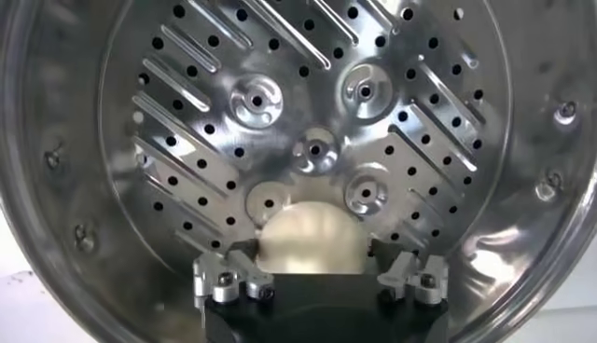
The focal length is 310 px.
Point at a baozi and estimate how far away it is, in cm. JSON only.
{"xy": [308, 240], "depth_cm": 22.6}
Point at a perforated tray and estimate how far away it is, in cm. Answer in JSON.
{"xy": [187, 102], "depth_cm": 19.8}
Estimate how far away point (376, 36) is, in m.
0.194
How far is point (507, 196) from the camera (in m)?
0.216
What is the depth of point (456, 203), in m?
0.234
